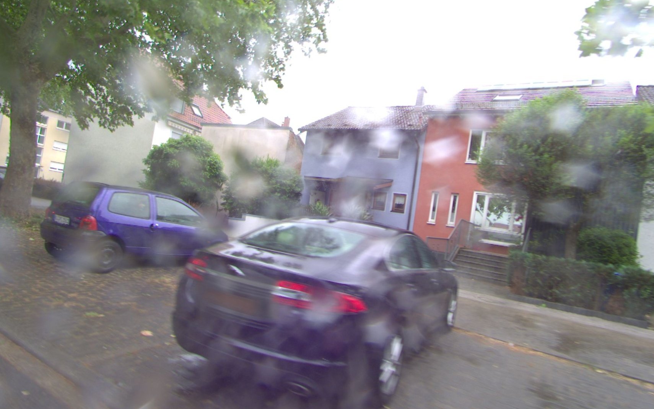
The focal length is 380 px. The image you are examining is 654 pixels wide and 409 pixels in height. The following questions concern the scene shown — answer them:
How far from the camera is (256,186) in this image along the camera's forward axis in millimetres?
19260

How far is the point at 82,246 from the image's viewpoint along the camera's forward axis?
6.05 meters

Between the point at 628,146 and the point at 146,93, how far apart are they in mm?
15959

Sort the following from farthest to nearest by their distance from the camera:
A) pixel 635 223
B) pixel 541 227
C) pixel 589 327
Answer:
pixel 541 227 > pixel 635 223 > pixel 589 327

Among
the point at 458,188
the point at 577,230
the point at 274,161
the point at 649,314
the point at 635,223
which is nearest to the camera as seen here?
the point at 649,314

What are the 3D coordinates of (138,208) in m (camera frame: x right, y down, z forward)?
(-3.45, 0.07, 7.03)

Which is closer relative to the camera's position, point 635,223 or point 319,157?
point 635,223

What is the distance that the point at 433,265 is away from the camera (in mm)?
4905

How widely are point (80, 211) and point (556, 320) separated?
29.5 ft

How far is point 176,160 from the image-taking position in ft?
63.5

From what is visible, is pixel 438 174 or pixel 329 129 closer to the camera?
pixel 438 174

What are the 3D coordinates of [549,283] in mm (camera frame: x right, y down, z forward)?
(5406, 1839, 8955)

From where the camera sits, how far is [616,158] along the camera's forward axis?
8915mm

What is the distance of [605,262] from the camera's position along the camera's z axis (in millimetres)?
10217

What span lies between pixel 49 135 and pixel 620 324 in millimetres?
62062

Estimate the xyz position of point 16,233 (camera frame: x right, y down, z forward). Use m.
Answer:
(-7.19, 0.65, 8.95)

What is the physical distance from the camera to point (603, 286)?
8570mm

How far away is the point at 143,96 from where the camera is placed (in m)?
15.5

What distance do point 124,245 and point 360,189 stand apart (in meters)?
13.7

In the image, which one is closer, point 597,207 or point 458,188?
point 597,207

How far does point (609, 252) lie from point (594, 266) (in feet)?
7.60

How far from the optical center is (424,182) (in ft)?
57.4

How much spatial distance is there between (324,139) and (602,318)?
604 inches
